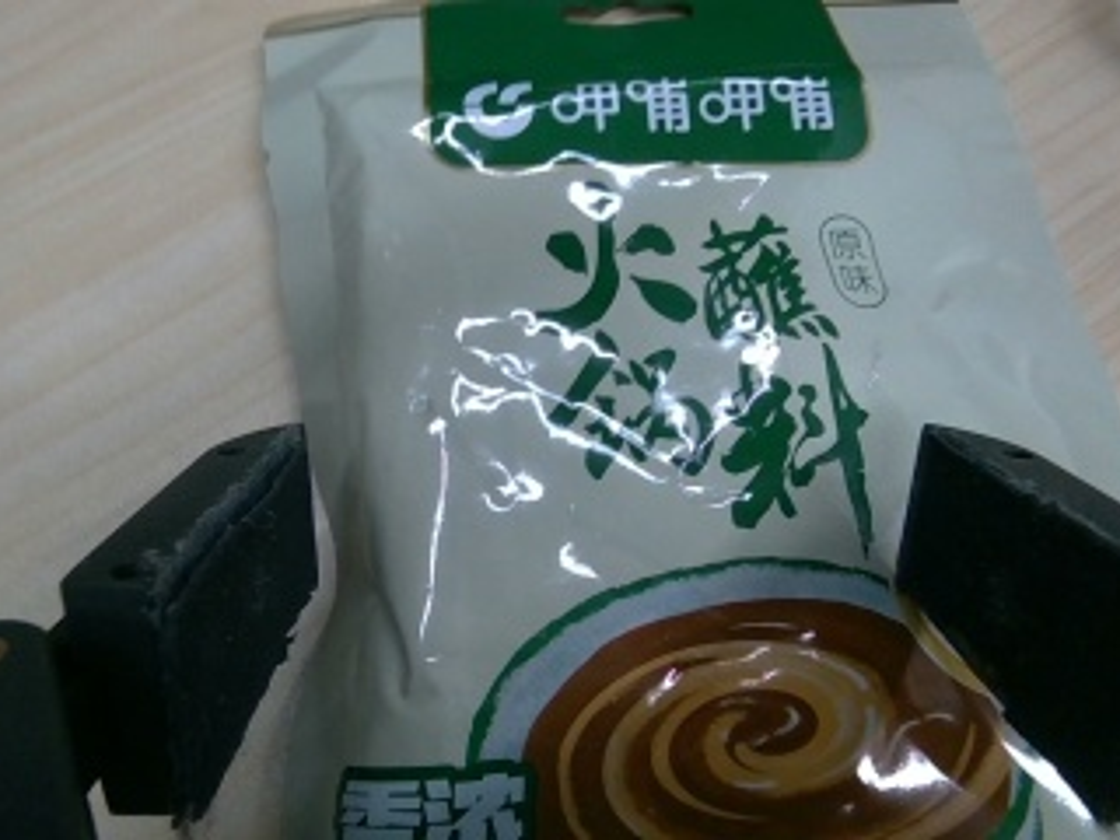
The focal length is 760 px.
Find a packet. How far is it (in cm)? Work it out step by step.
Location: (670, 264)
Edges: (307, 421), (1119, 416)
Size in the image = sqrt((1119 - 307)**2 + (421 - 416)**2) = 812 px
Actual size ~ 12.4 cm
Distance from the camera = focal length * actual size / size in the image = 760 * 12.4 / 812 = 11.6 cm
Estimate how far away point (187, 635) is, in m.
0.065
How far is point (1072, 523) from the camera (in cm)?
6.7
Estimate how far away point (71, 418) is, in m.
0.117
